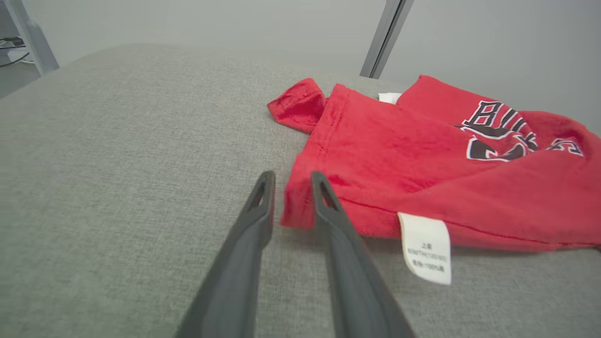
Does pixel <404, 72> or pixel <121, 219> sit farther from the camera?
pixel <404, 72>
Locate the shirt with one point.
<422, 155>
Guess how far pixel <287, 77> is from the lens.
302 millimeters
